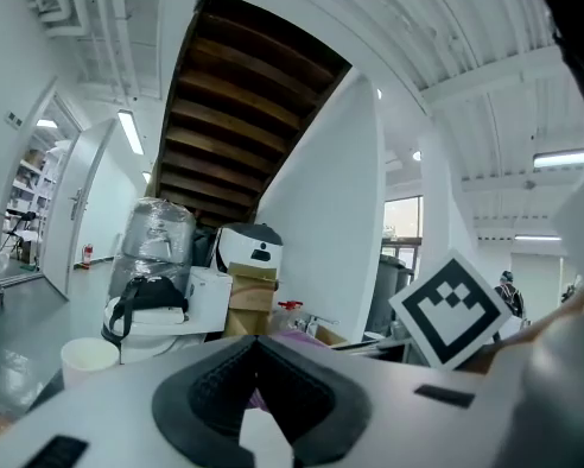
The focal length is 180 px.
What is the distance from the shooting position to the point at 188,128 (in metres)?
1.421

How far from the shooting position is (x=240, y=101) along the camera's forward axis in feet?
4.264

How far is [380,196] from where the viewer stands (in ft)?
3.479

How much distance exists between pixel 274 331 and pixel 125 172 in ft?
14.473

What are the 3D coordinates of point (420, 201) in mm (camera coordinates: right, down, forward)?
(4881, -1264, 6268)

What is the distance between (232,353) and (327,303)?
3.788 feet

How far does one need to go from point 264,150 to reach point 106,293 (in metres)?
2.529

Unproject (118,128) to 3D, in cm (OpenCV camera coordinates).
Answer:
(-277.6, -187.6, 190.4)

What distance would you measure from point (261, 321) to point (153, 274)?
803mm

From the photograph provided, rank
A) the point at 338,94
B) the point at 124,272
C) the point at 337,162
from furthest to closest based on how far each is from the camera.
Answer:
the point at 338,94 → the point at 337,162 → the point at 124,272

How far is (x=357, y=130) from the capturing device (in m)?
1.270

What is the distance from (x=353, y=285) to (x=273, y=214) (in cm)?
135.4

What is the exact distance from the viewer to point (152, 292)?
0.690m

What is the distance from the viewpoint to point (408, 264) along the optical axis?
6.192 m

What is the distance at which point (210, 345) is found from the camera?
0.084 metres

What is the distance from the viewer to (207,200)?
6.997 ft

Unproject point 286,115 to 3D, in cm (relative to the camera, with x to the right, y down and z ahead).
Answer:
(-1.5, -110.4, 153.5)

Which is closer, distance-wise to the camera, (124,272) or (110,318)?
(110,318)

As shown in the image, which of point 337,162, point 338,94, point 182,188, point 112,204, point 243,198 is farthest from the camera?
point 112,204

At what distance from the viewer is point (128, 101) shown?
1315 mm

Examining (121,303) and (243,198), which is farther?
(243,198)

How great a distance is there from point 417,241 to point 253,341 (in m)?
7.541
